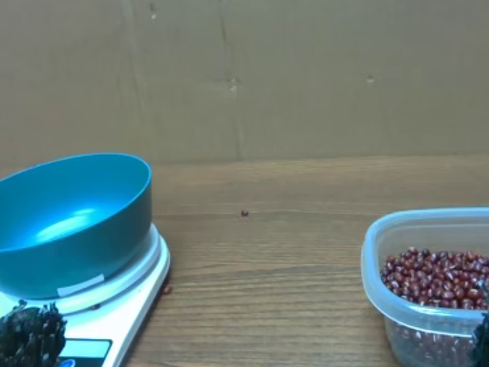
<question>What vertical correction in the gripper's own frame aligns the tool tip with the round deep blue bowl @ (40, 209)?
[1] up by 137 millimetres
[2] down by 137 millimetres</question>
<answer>2</answer>
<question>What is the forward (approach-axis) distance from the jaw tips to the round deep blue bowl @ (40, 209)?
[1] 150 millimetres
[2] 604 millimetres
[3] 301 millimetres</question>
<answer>3</answer>
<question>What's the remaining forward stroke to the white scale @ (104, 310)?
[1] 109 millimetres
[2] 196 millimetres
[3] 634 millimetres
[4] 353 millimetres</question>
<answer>2</answer>
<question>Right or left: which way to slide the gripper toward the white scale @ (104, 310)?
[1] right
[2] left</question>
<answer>2</answer>
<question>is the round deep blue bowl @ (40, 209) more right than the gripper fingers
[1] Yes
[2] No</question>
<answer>2</answer>
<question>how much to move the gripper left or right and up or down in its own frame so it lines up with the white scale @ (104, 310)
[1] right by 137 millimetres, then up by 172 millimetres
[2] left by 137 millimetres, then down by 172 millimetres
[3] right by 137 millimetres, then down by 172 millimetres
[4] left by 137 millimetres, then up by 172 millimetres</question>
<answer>2</answer>
